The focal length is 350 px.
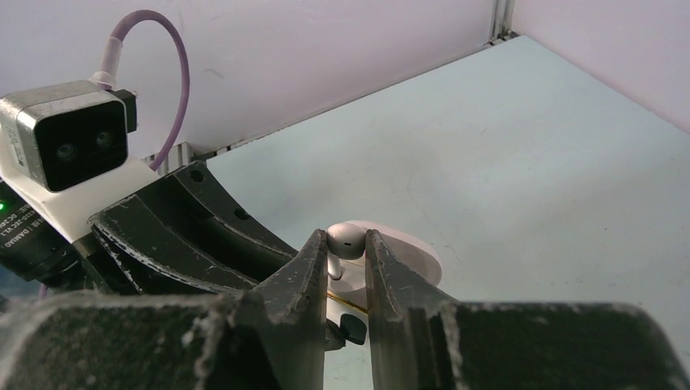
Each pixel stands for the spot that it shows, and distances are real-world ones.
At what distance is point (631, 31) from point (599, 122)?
141 millimetres

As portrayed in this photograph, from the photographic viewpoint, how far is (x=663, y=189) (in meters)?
0.460

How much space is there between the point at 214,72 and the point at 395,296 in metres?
0.677

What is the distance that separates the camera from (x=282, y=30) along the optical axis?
64.2cm

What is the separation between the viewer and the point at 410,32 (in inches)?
29.01

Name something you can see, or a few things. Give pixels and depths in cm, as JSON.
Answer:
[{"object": "white earbud", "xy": [348, 239], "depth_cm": 13.9}]

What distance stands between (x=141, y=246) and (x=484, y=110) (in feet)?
1.962

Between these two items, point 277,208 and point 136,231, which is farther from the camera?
point 277,208

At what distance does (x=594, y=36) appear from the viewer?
592 millimetres

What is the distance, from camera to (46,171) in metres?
0.156

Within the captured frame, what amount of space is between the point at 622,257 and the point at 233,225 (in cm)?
45.6

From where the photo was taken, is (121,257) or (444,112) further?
(444,112)

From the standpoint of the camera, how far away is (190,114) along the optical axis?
0.692 metres

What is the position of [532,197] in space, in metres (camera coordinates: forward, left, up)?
(0.492, -0.261, -0.003)

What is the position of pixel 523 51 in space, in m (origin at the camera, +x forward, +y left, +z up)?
(0.702, -0.355, 0.291)

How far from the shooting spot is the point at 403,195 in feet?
1.771

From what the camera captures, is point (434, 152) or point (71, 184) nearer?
point (71, 184)

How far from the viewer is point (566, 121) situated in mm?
566
